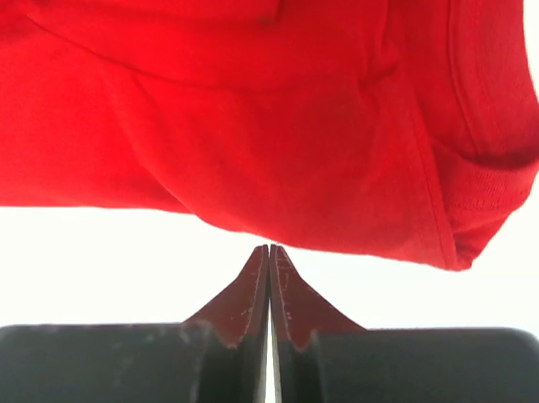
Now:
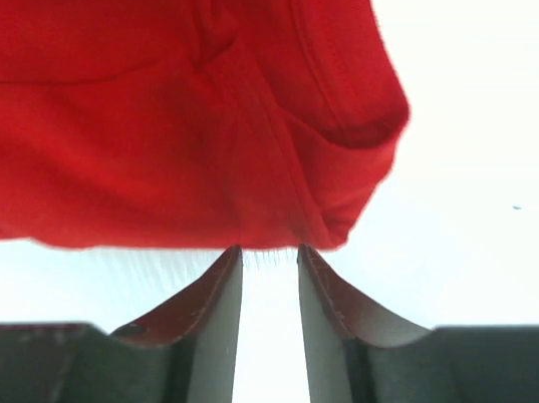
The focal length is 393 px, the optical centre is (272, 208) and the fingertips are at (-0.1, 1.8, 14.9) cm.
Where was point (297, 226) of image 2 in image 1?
[429, 244]
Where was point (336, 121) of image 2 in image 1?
[475, 148]
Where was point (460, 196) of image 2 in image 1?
out of view
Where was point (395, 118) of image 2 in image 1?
[536, 150]
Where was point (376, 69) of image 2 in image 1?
[521, 104]
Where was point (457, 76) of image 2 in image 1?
out of view
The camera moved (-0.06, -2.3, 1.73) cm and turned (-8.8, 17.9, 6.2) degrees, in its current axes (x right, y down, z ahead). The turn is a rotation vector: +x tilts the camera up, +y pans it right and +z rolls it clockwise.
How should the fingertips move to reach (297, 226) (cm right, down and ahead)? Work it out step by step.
Same point in image 1: (429, 244)
Lens distortion: small
Corrected for the turn = (429, 244) rotated by (8.8, -17.9, -6.2) degrees = (298, 173)
Shift in y = 173 - 226 = -53 px
Pixels from centre = 173 - 208 = -35 px
Depth = (focal length * move down - pixels from centre * move ahead) / shift = (393 * (-2.3) - (-35) * 1.73) / (-53) = (-903.9 - (-60.55)) / (-53) = -843.35 / (-53) = 15.9 cm
Right of the camera = (x - centre x) * depth / focal length = (297 - 272) * 15.9 / 393 = 1.0 cm
Down from the camera = (y - centre y) * depth / focal length = (226 - 208) * 15.9 / 393 = 0.7 cm
Offset = (right, down, depth) - fingertips = (1.0, 0.7, 15.9) - (-0.1, 1.8, 14.9) = (1.1, -1.1, 1.0) cm
Between the fingers? maybe
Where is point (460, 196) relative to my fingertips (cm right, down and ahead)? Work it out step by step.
Same point in image 1: out of view, so can't triangulate
Depth ~ 17.3 cm
Right of the camera = (x - centre x) * depth / focal length = (460 - 272) * 17.3 / 393 = 8.3 cm
Down from the camera = (y - centre y) * depth / focal length = (196 - 208) * 17.3 / 393 = -0.5 cm
Offset = (right, down, depth) - fingertips = (8.3, -0.5, 17.3) - (-0.1, 1.8, 14.9) = (8.4, -2.3, 2.4) cm
Between the fingers? no
